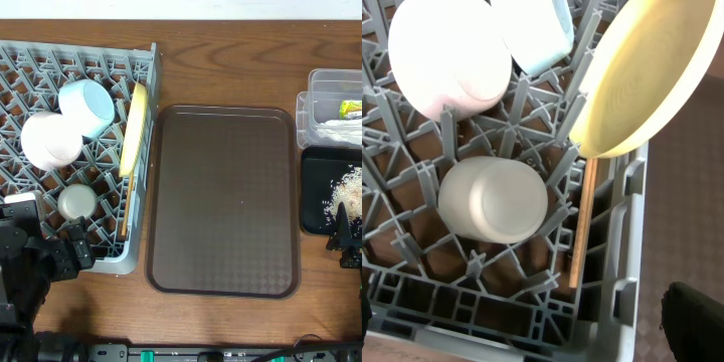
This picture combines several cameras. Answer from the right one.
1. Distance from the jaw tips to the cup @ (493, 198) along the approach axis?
Approximately 11.8 centimetres
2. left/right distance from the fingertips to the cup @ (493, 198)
1.4 centimetres left
